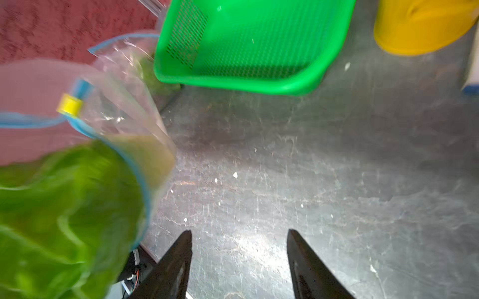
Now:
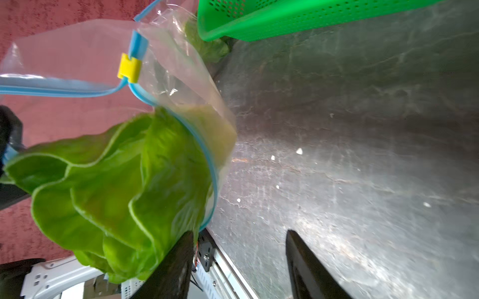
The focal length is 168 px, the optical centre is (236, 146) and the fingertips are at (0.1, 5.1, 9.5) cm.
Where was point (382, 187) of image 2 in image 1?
[282, 197]
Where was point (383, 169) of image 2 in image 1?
[282, 186]
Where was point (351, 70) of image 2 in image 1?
[266, 122]
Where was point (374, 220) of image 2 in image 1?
[279, 219]
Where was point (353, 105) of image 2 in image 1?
[267, 145]
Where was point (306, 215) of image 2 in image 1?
[240, 223]
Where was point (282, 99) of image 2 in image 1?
[223, 134]
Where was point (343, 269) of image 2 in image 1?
[263, 258]
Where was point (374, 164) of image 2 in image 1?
[278, 183]
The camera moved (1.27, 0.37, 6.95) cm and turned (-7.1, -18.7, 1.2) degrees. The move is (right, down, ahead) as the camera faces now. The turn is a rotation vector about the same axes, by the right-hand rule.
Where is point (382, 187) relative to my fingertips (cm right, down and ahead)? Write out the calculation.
Same point in image 1: (282, 197)
Lens distortion: small
Without the rotation = (282, 197) rotated by (7.1, 18.7, -1.2) degrees = (348, 179)
Disparity in x = 348 - 382 = -34 px
Pixels from centre = 348 - 236 = 112 px
Depth = (focal length * move right - pixels from centre * move ahead) / disparity = (168 * 1.27 - 112 * 6.95) / (-34) = (213.36 - 778.4) / (-34) = -565.04 / (-34) = 16.6 cm
Right of the camera ~ 14.5 cm
Down from the camera ~ 3.8 cm
Offset = (right, down, depth) - fingertips = (14.5, 3.8, 16.6) - (0.1, 5.1, 9.5) = (14.4, -1.3, 7.1) cm
Would the fingertips close on that exact spot? no
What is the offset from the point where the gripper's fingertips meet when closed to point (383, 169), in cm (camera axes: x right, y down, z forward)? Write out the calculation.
Same point in image 1: (282, 186)
Lens distortion: small
Without the rotation = (282, 186) rotated by (7.1, 18.7, -1.2) degrees = (348, 167)
Disparity in x = 348 - 383 = -35 px
Pixels from centre = 348 - 236 = 112 px
Depth = (focal length * move right - pixels from centre * move ahead) / disparity = (168 * 1.27 - 112 * 6.95) / (-35) = (213.36 - 778.4) / (-35) = -565.04 / (-35) = 16.1 cm
Right of the camera = (x - centre x) * depth / focal length = (383 - 236) * 16.1 / 168 = 14.1 cm
Down from the camera = (y - centre y) * depth / focal length = (169 - 146) * 16.1 / 168 = 2.2 cm
Offset = (right, down, depth) - fingertips = (14.1, 2.2, 16.1) - (0.1, 5.1, 9.5) = (14.0, -2.9, 6.6) cm
Would the fingertips close on that exact spot? no
